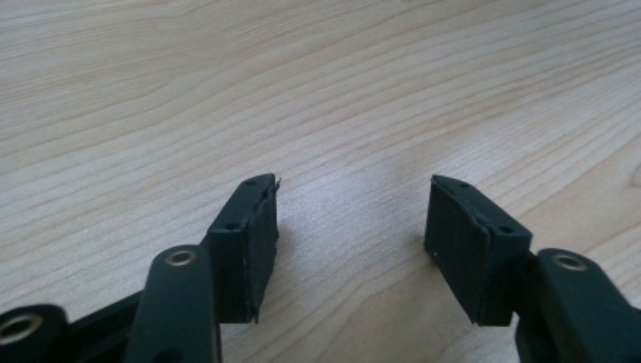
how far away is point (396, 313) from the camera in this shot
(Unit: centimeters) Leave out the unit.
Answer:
9.6
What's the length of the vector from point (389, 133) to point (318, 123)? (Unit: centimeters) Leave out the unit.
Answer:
2.9
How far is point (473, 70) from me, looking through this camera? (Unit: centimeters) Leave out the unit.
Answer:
14.9
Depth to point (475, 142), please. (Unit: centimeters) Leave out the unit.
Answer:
12.8
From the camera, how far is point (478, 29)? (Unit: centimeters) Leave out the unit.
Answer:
16.5
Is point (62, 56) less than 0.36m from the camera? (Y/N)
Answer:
Y.
